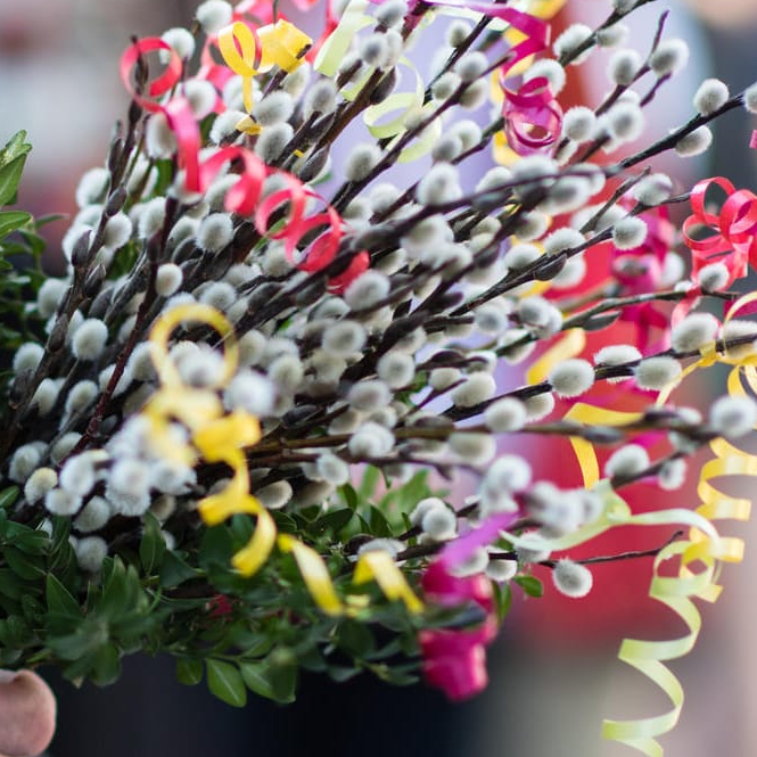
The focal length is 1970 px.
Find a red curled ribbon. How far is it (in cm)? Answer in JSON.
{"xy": [249, 175], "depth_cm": 50.3}
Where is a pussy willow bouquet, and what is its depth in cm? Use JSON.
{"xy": [371, 321], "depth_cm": 54.3}
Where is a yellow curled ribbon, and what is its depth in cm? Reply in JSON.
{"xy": [682, 554], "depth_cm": 55.4}
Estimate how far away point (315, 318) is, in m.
0.540
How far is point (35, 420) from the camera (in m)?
0.589
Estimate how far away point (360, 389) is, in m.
0.534
